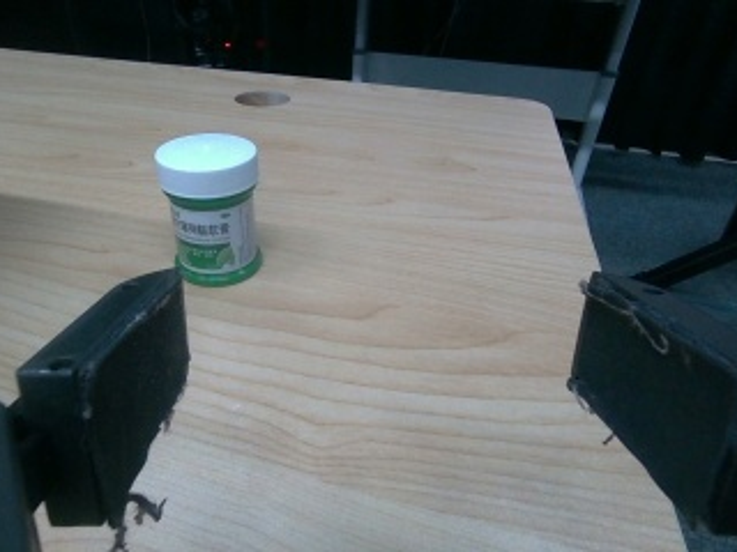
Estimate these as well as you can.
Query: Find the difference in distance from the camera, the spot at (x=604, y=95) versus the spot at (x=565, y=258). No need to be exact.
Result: 126 centimeters
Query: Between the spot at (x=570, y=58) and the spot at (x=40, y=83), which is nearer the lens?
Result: the spot at (x=40, y=83)
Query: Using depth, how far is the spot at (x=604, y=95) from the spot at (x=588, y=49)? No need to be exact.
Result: 46 centimeters
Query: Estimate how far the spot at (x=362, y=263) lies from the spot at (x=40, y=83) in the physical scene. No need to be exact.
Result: 41 centimeters
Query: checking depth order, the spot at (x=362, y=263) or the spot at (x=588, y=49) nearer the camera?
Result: the spot at (x=362, y=263)
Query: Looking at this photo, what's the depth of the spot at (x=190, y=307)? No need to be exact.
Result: 20 centimeters
